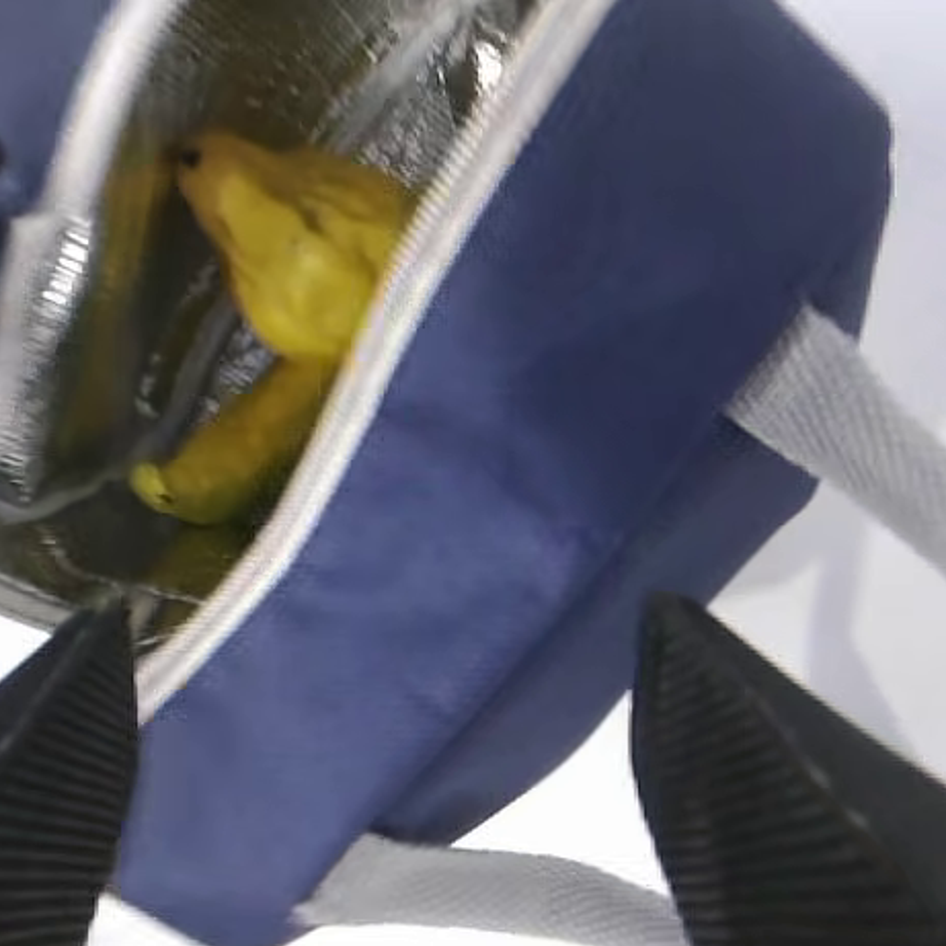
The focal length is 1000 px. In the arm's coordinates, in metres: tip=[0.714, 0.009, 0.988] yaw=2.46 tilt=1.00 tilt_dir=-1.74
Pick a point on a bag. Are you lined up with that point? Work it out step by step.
Bag: pixel (663, 179)
Where the gripper would land, going straight down: (531, 704)
Gap right in the image ≈ 0.039 m
Gap up in the image ≈ 0.060 m
Image right, in the arm's axes = (cos(yaw), sin(yaw)) = (cos(2.46), sin(2.46)) = (-0.777, 0.630)
Image up, in the arm's axes = (-sin(yaw), cos(yaw)) = (-0.630, -0.777)
Move = gap right × image right + gap up × image up = 0.039 × (-0.777, 0.630) + 0.060 × (-0.630, -0.777) = (-0.068, -0.022) m
Goal = tip + move = (0.714, 0.009) + (-0.068, -0.022) = (0.646, -0.013) m
Distance to move = √((-0.068)² + (-0.022)²) = 0.071 m
Lined up (within 0.02 m)? 0.071 ≥ 0.02, so no
